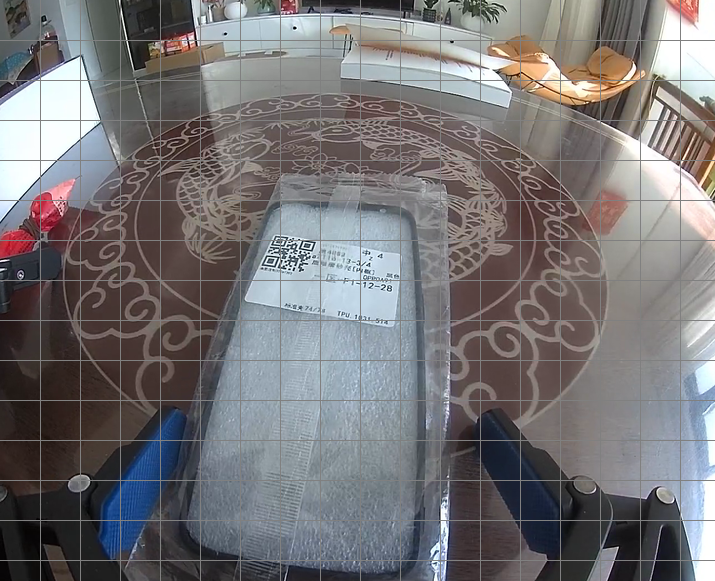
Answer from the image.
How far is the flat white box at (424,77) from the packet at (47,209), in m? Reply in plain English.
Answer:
Measured in 3D, the distance from the flat white box at (424,77) to the packet at (47,209) is 0.386 m.
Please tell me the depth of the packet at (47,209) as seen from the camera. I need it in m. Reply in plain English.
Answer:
The camera is separated from the packet at (47,209) by 0.152 m.
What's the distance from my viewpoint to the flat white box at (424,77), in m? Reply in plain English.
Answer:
The depth of the flat white box at (424,77) is 0.334 m.
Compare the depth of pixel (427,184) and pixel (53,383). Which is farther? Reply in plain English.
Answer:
Between pixel (427,184) and pixel (53,383), the greater distance from the camera belongs to pixel (427,184).
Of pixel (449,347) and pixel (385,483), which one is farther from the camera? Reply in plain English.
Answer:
Depth comparison of pixel (385,483) and pixel (449,347): the farther is pixel (449,347).
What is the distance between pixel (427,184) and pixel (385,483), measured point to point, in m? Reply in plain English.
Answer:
Taking depth into account, pixel (427,184) and pixel (385,483) are 0.161 m apart.
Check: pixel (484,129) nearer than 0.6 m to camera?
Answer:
Yes
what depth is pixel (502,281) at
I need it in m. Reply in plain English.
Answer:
From the viewpoint of this photo, pixel (502,281) is 0.157 m away.
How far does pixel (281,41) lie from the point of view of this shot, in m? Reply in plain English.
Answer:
From where the picture was taken, pixel (281,41) is about 2.181 m away.
